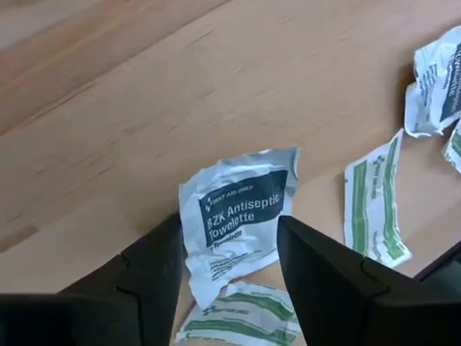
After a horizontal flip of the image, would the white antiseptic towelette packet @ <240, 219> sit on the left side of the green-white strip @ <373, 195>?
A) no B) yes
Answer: A
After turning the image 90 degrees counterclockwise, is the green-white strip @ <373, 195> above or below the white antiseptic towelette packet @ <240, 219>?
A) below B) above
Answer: B
